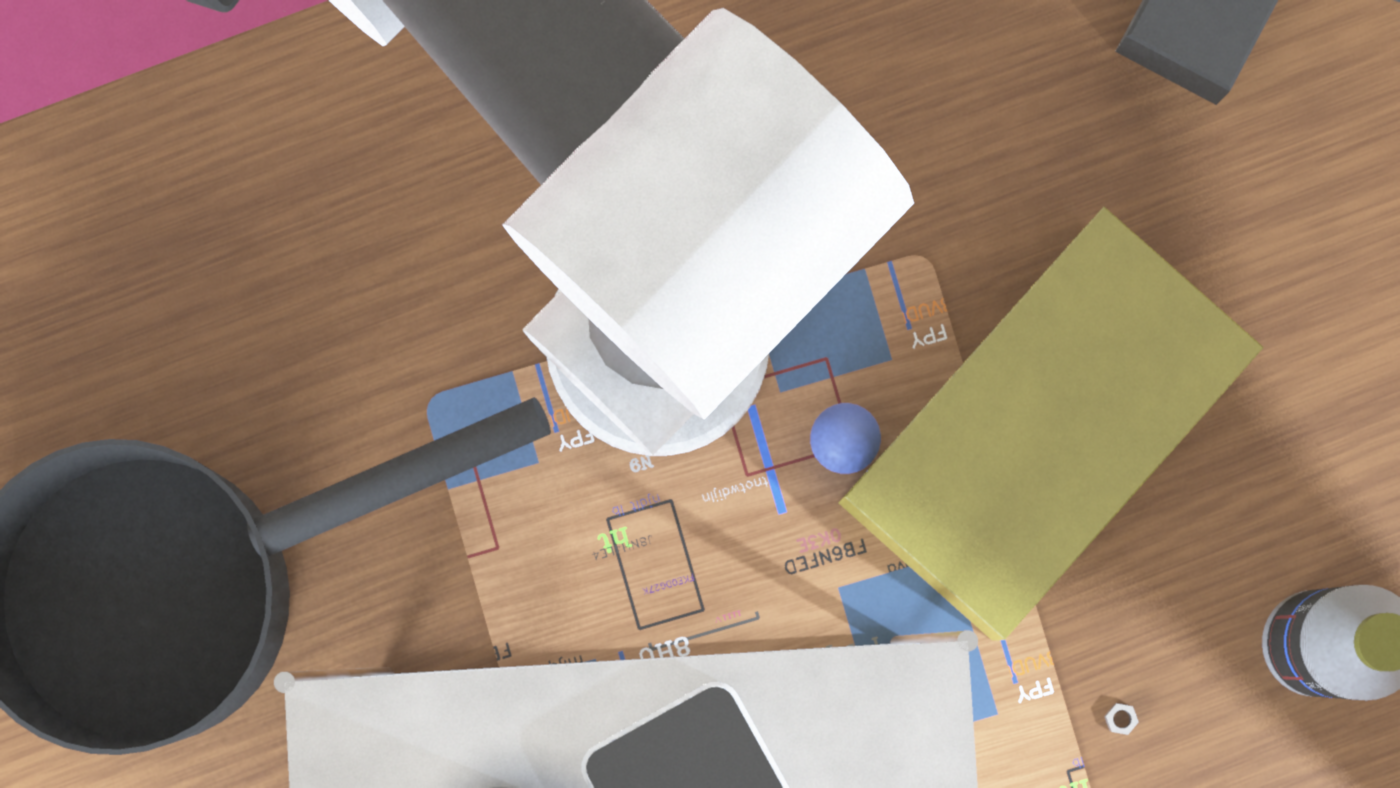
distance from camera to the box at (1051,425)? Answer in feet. Close to 5.6 feet.
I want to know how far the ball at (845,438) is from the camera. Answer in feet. It's about 5.7 feet away.
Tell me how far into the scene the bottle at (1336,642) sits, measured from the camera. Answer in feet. 5.3 feet from the camera.
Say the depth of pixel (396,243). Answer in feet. Its depth is about 5.9 feet.
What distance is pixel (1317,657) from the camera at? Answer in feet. 5.4 feet from the camera.
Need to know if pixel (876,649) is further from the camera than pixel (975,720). no
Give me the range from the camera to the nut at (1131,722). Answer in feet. Roughly 5.8 feet from the viewpoint.
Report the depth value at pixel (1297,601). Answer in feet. 5.6 feet.
